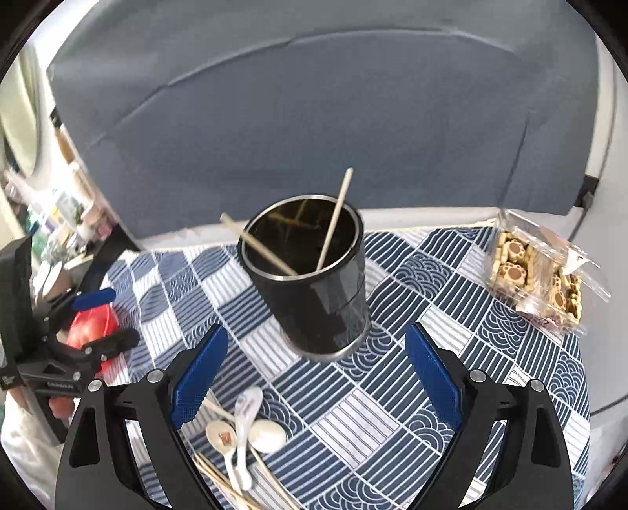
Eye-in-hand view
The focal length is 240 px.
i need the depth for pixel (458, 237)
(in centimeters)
35

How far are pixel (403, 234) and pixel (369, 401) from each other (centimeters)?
27

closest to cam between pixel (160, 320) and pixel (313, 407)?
pixel (313, 407)

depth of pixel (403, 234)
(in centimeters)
39

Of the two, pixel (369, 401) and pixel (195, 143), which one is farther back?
pixel (195, 143)

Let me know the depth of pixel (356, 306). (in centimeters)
22

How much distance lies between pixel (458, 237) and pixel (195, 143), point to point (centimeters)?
48

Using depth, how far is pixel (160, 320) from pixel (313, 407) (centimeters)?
30

